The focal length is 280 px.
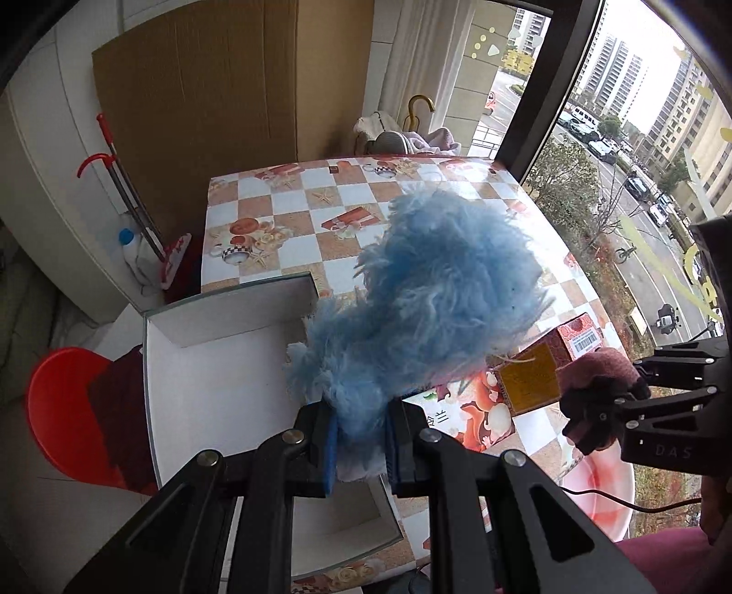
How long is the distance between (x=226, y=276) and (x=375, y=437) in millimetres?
381

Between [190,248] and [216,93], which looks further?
[190,248]

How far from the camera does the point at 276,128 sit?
0.606m

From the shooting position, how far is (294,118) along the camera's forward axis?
58.6 centimetres

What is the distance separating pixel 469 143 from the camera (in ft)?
11.792

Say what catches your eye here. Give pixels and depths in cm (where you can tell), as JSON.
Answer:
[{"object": "open white box", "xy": [220, 393], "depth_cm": 31.3}, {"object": "red stool", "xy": [60, 411]}, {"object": "pink basin", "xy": [600, 498]}]

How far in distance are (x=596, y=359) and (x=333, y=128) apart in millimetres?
950

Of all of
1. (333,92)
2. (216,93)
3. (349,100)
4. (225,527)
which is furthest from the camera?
(349,100)

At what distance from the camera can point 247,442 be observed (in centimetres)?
29.1

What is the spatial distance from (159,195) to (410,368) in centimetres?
100.0

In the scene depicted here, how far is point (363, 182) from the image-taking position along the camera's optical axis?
540 millimetres

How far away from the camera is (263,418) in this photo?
308 millimetres

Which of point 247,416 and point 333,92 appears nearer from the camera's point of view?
point 247,416

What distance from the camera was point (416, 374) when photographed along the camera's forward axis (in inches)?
3.56

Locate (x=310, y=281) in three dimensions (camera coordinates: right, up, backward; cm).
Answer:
(-5.2, 3.3, -30.2)

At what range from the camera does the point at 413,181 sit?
0.563 meters

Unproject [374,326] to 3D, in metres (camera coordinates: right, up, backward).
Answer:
(0.006, -0.005, -0.099)

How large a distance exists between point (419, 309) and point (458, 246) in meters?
0.023
